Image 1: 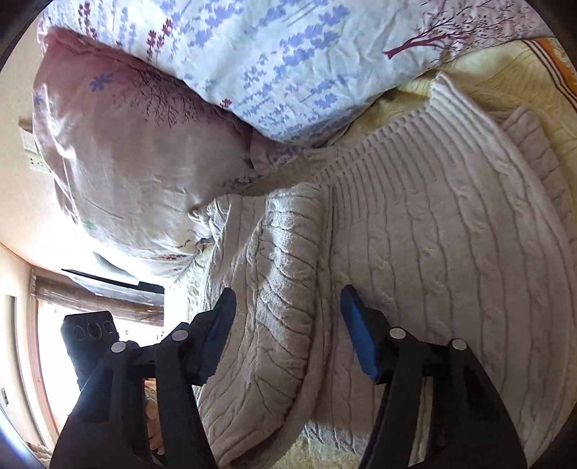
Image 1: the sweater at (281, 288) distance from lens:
12.5cm
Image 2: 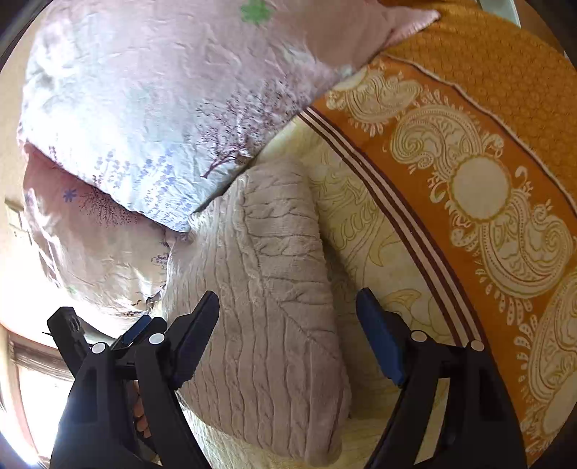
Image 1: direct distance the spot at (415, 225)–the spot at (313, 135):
11.7cm
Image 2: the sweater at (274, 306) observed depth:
11.8cm
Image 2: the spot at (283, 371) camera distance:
10.0cm
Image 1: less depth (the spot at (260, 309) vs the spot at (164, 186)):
the spot at (260, 309)
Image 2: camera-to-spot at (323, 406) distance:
8.5cm
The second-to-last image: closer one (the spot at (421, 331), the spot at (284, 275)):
the spot at (421, 331)
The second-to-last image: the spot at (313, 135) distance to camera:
17.6cm
